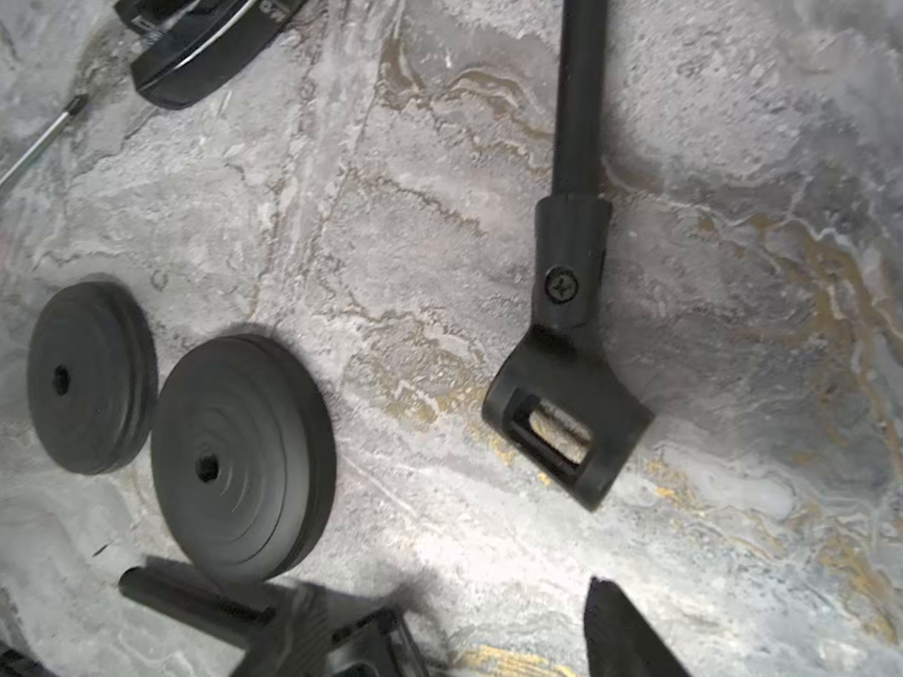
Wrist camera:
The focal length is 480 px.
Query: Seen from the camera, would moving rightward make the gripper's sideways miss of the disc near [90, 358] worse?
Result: yes
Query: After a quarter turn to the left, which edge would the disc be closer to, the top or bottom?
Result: bottom
